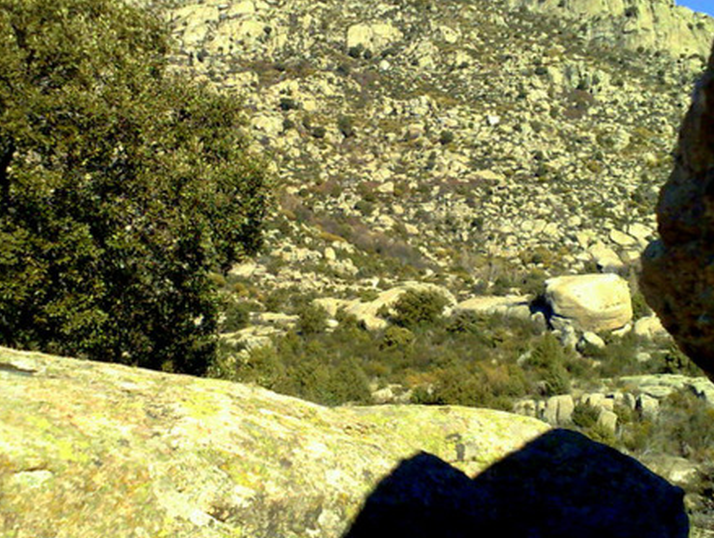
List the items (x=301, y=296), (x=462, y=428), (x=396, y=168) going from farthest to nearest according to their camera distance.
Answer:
(x=396, y=168) → (x=301, y=296) → (x=462, y=428)

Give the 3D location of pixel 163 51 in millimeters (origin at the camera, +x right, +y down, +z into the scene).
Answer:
(-4638, -5265, 15371)

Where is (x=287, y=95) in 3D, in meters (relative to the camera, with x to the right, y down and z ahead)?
(-6.19, -15.62, 56.40)

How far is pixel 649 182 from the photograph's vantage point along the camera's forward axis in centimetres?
4878

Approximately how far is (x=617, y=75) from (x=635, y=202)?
2123cm

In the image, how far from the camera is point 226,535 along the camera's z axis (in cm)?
536

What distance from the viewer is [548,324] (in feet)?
93.1

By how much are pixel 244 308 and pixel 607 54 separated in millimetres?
54511

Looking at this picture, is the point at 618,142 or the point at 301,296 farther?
the point at 618,142

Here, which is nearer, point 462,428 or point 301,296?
point 462,428

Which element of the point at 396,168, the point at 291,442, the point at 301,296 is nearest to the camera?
the point at 291,442

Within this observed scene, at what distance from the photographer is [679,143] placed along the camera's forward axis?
4.51 meters

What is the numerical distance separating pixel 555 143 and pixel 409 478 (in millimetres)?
52080

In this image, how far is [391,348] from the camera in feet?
84.7

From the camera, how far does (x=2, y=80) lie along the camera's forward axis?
425 inches

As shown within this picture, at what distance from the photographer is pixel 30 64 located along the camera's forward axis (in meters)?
11.5

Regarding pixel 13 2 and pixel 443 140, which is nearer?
pixel 13 2

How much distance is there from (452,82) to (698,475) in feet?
165

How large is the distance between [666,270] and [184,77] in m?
13.0

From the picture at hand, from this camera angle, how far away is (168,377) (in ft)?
23.3

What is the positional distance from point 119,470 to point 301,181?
43987 millimetres

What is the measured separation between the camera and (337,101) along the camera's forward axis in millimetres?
56783

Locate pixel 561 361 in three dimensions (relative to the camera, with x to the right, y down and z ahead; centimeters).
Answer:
(802, 362, 2415)
